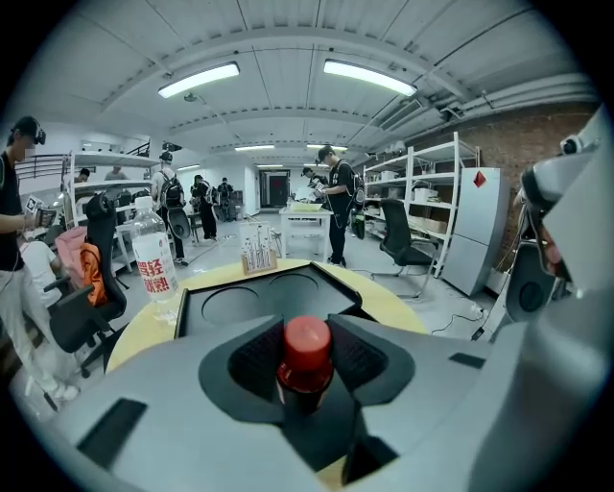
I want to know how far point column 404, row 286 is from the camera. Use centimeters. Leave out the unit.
155.0
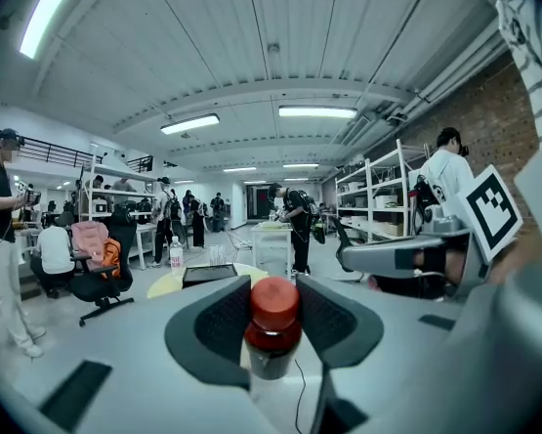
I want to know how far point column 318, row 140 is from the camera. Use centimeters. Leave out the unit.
345.3
